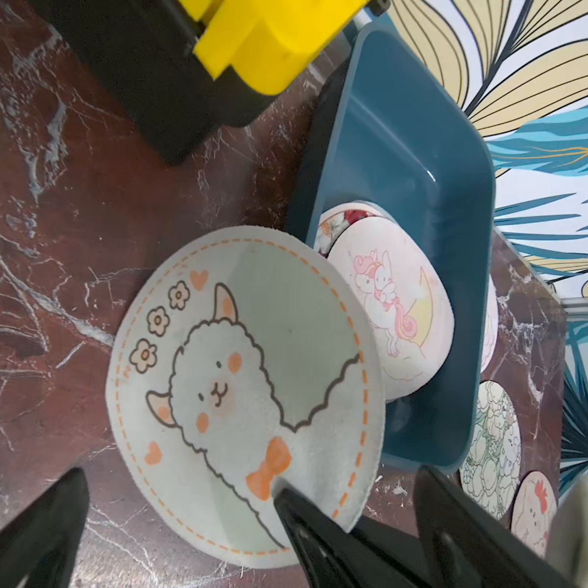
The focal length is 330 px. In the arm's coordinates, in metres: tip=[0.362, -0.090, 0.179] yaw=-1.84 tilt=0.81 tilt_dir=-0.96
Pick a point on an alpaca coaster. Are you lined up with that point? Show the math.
Alpaca coaster: pixel (239, 366)
Spot straight below the gripper: (126, 400)
Gap right in the picture ≈ 0.040 m
Gap up in the picture ≈ 0.024 m
Picture right, in the arm's axes = (cos(yaw), sin(yaw)) = (cos(-1.84), sin(-1.84)) = (-0.266, -0.964)
Picture up, in the arm's axes = (-sin(yaw), cos(yaw)) = (0.964, -0.266)
Move = gap right × picture right + gap up × picture up = 0.040 × (-0.266, -0.964) + 0.024 × (0.964, -0.266) = (0.012, -0.045) m
Goal = tip + move = (0.362, -0.090) + (0.012, -0.045) = (0.374, -0.135) m
Distance to move = √(0.012² + (-0.045)²) = 0.047 m
Lined up (within 0.02 m)? 0.047 ≥ 0.02, so no
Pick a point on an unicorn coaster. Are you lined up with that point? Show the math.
Unicorn coaster: pixel (393, 305)
Spot straight below the gripper: (126, 400)
Gap right in the picture ≈ 0.260 m
Gap up in the picture ≈ 0.069 m
Picture right, in the arm's axes = (cos(yaw), sin(yaw)) = (cos(-1.84), sin(-1.84)) = (-0.266, -0.964)
Picture up, in the arm's axes = (-sin(yaw), cos(yaw)) = (0.964, -0.266)
Move = gap right × picture right + gap up × picture up = 0.260 × (-0.266, -0.964) + 0.069 × (0.964, -0.266) = (-0.003, -0.269) m
Goal = tip + move = (0.362, -0.090) + (-0.003, -0.269) = (0.359, -0.359) m
Distance to move = √((-0.003)² + (-0.269)²) = 0.269 m
Lined up (within 0.02 m)? 0.269 ≥ 0.02, so no
